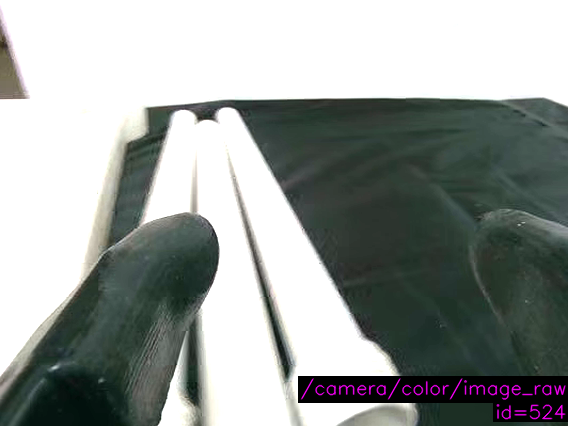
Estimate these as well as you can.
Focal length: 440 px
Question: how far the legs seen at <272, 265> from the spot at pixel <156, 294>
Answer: about 0.188 m

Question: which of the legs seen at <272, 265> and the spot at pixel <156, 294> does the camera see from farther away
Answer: the legs seen at <272, 265>

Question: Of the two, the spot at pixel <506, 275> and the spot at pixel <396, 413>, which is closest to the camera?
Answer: the spot at pixel <506, 275>

